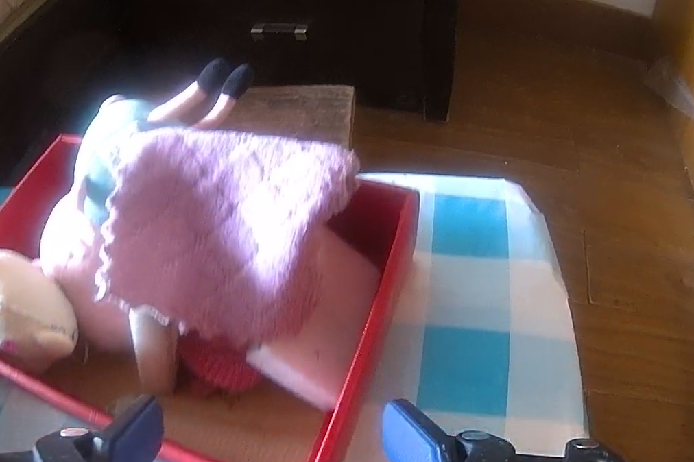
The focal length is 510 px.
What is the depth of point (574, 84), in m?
0.815
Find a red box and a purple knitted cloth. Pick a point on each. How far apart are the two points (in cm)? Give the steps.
Red box: at (379, 216), depth ≈ 30.6 cm
Purple knitted cloth: at (208, 241), depth ≈ 25.6 cm
Gap across the image ≈ 10.0 cm
Depth gap = 30.6 − 25.6 = 5.0 cm
Straight-line distance = √(gap across the image² + depth gap²) = √(10.0² + 5.0²) = 11.2 cm
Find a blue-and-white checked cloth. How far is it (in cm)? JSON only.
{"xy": [479, 343], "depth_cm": 29.8}
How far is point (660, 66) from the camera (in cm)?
74.1
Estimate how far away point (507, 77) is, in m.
0.840
